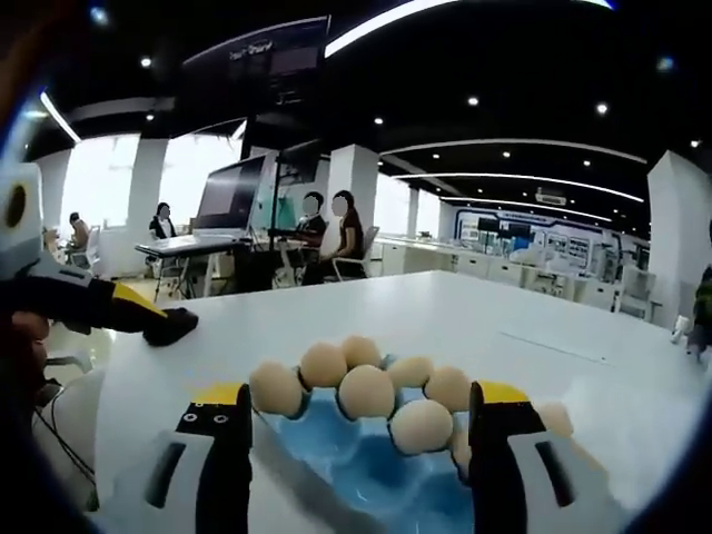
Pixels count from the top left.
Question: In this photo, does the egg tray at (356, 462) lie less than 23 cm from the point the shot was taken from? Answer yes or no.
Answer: Yes.

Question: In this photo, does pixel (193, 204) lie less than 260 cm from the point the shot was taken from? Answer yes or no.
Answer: No.

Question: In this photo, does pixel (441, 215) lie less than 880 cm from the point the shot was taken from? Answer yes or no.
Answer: Yes.

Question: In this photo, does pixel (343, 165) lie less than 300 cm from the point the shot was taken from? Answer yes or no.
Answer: No.

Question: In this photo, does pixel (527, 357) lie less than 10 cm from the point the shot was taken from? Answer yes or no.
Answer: No.

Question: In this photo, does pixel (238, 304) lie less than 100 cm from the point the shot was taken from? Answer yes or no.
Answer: Yes.

